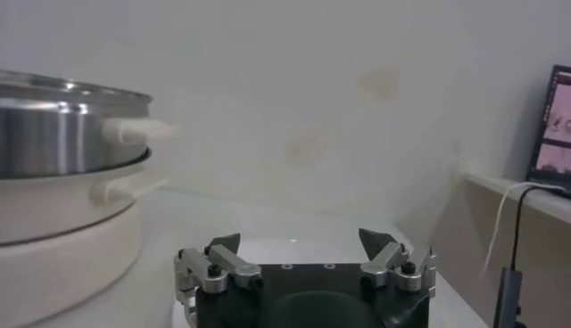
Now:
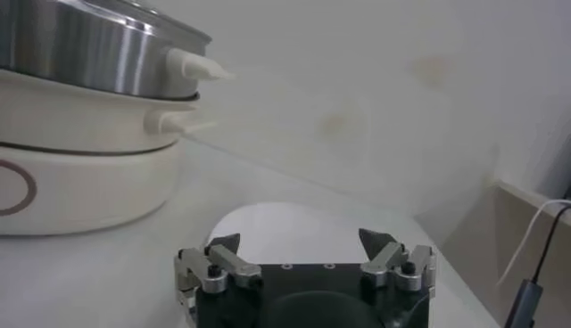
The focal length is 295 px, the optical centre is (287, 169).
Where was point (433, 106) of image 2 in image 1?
[388, 115]
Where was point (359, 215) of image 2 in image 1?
[338, 233]
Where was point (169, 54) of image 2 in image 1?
[104, 127]
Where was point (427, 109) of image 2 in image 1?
[384, 119]
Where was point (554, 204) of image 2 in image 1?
[518, 188]
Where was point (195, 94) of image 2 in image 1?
[146, 152]
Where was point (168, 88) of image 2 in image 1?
[114, 156]
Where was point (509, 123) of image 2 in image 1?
[462, 118]
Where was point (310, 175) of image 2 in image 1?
[286, 201]
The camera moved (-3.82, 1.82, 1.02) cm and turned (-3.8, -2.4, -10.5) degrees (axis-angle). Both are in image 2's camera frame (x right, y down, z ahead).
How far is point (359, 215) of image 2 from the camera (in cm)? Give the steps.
Same point in image 1: (338, 233)
Lens distortion: small
Corrected for the turn = (338, 233) rotated by (3.8, 2.4, 10.5) degrees = (339, 223)
Shift in x = 339 − 359 = -20 px
Pixels from centre = 339 − 287 = 52 px
Depth = (focal length × move right − pixels from centre × move ahead) ÷ shift = (295 × (-3.82) − 52 × 1.02) ÷ (-20) = (-1126.9 − 53.04) ÷ (-20) = -1179.94 ÷ (-20) = 59.0 cm
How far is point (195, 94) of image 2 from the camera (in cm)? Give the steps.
Same point in image 1: (146, 152)
Lens distortion: small
Corrected for the turn = (146, 152) rotated by (3.8, 2.4, 10.5) degrees = (167, 109)
Shift in x = 167 − 195 = -28 px
Pixels from centre = 167 − 287 = -120 px
Depth = (focal length × move right − pixels from centre × move ahead) ÷ shift = (295 × (-3.82) − (-120) × 1.02) ÷ (-28) = (-1126.9 − (-122.4)) ÷ (-28) = -1004.5 ÷ (-28) = 35.9 cm
